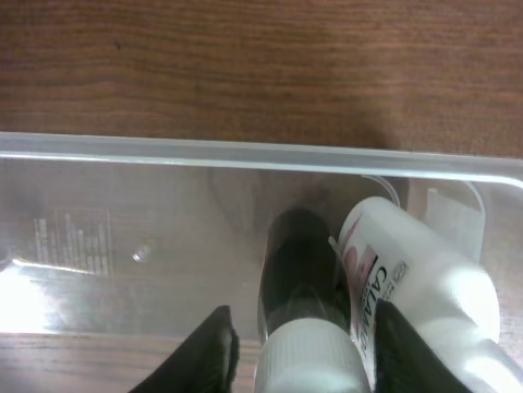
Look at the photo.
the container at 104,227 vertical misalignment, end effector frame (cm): down: 3
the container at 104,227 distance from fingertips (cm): 15
